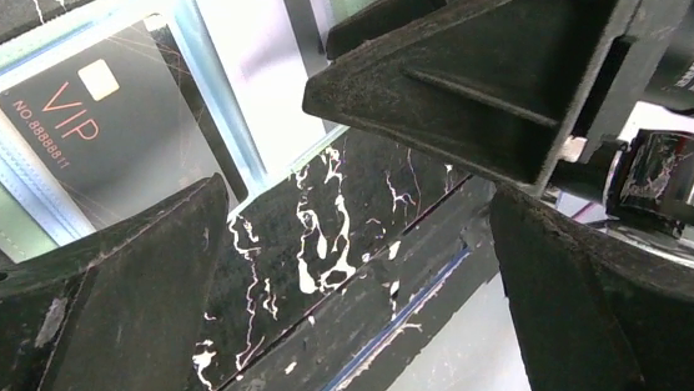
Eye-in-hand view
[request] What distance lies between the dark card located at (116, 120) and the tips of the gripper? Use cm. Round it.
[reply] 8 cm.
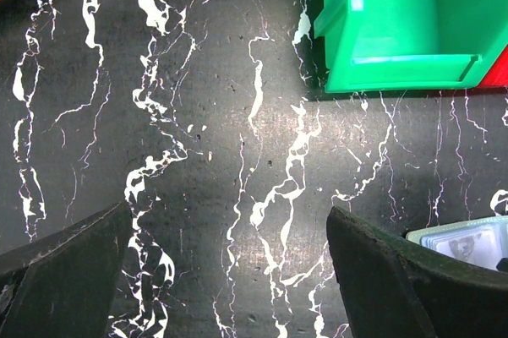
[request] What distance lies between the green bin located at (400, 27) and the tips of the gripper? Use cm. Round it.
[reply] 24 cm.
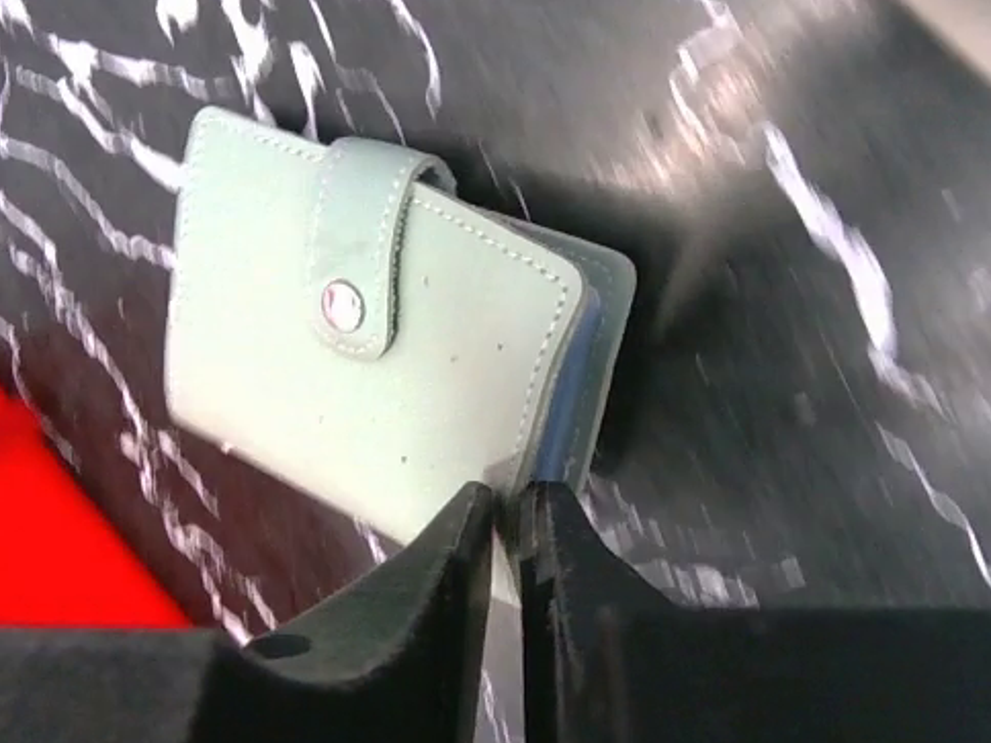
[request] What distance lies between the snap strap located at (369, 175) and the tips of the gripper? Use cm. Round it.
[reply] 6 cm.
